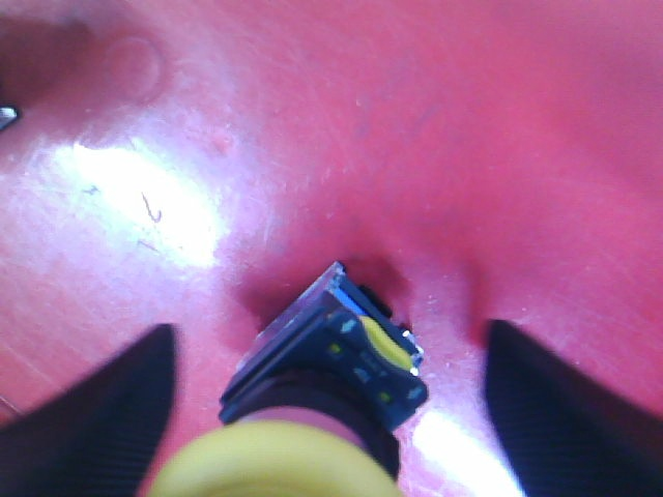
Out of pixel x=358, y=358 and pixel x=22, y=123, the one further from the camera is pixel x=22, y=123.
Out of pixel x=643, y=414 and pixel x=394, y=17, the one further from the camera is pixel x=394, y=17.
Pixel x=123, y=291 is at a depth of 14.6 cm.
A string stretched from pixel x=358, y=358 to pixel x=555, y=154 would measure 7.1 cm.
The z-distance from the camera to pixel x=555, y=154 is 12.7 cm.
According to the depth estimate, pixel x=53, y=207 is 14.3 cm from the camera.
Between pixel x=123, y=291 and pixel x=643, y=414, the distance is 12.5 cm.
